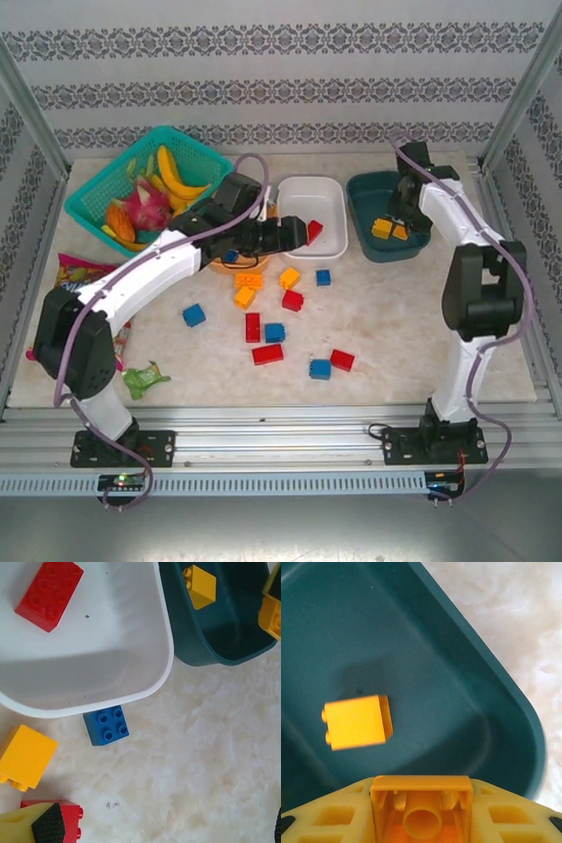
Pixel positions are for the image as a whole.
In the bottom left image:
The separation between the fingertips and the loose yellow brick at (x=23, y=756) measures 162 mm.
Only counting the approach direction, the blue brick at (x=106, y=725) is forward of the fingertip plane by 170 mm.
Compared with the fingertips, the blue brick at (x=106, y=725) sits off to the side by 58 mm to the left.
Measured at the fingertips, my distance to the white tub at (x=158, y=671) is 188 mm.
